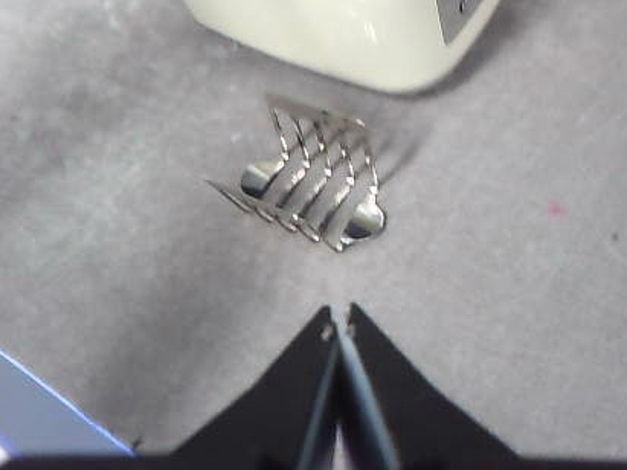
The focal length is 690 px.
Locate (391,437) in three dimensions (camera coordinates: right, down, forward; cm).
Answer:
(0.9, 2.4, 8.5)

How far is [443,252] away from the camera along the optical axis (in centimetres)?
42.8

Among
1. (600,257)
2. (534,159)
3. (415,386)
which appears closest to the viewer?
(415,386)

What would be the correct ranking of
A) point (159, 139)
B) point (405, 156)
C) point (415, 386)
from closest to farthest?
point (415, 386), point (405, 156), point (159, 139)

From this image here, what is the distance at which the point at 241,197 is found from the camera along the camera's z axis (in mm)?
488

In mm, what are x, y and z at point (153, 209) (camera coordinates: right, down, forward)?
(-117, -19, 507)

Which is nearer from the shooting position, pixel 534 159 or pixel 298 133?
pixel 534 159

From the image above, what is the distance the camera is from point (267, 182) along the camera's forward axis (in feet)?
1.60

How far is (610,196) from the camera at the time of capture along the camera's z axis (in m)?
0.41

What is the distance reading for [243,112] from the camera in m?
0.53

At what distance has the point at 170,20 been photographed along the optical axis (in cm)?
59.6

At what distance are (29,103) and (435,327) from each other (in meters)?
0.40

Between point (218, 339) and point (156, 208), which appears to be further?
point (156, 208)

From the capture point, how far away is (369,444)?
0.10 metres

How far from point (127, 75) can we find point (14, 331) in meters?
0.22

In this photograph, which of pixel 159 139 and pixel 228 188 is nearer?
pixel 228 188

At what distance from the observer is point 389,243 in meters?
0.44

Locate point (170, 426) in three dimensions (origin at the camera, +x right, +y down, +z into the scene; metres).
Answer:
(-0.087, 0.116, 0.430)

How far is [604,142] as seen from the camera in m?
0.43

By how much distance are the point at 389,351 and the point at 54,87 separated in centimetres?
56.2

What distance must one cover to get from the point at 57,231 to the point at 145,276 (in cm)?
9.1

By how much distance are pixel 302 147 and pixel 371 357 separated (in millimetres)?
391

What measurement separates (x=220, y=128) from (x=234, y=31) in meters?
0.08
